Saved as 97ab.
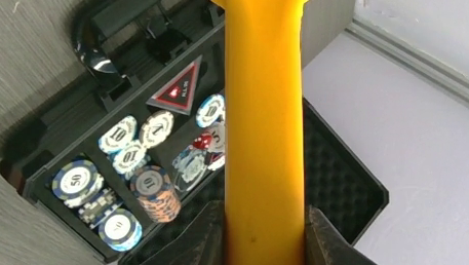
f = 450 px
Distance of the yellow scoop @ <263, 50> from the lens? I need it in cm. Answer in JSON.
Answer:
{"answer_cm": 13.0}
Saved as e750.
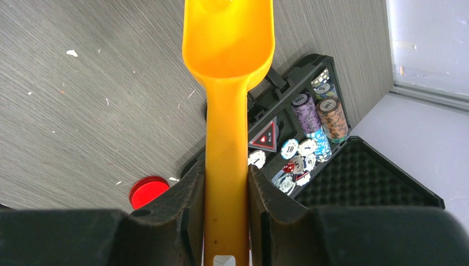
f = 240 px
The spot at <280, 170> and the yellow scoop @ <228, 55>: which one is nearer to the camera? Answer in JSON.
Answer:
{"answer": "yellow scoop @ <228, 55>"}
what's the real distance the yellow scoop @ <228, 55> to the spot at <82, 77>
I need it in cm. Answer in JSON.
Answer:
{"answer_cm": 23.2}
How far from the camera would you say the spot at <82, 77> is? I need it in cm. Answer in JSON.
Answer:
{"answer_cm": 28.0}
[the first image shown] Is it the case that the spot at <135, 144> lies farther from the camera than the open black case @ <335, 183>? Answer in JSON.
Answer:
{"answer": false}
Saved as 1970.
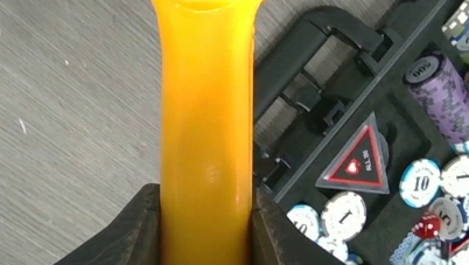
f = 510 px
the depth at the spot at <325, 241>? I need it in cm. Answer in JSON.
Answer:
{"answer_cm": 40.1}
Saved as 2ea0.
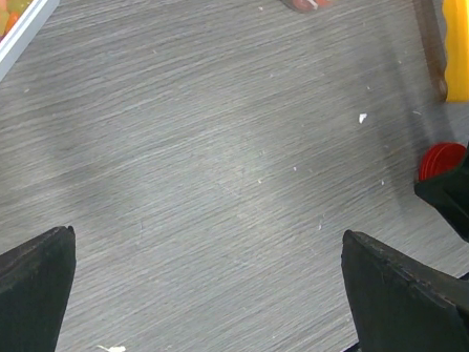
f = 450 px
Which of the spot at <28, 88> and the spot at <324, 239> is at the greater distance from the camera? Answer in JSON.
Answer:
{"answer": "spot at <324, 239>"}
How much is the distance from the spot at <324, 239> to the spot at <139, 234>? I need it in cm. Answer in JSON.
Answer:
{"answer_cm": 16.3}
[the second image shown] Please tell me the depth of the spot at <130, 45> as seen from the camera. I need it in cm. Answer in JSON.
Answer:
{"answer_cm": 29.3}
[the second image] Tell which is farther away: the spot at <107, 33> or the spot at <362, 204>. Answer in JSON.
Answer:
{"answer": "spot at <362, 204>"}
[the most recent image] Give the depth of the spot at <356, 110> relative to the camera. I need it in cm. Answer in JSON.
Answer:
{"answer_cm": 40.7}
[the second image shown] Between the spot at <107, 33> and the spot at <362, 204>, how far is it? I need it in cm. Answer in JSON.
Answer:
{"answer_cm": 52.9}
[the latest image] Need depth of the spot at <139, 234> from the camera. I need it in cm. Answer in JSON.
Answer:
{"answer_cm": 32.7}
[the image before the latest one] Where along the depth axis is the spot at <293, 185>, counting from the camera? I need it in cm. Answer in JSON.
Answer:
{"answer_cm": 36.3}
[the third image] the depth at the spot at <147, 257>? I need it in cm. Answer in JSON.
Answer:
{"answer_cm": 9.6}
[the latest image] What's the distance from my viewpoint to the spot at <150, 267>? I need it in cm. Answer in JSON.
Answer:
{"answer_cm": 33.2}
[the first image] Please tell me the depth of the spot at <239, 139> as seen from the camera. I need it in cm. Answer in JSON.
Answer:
{"answer_cm": 12.4}
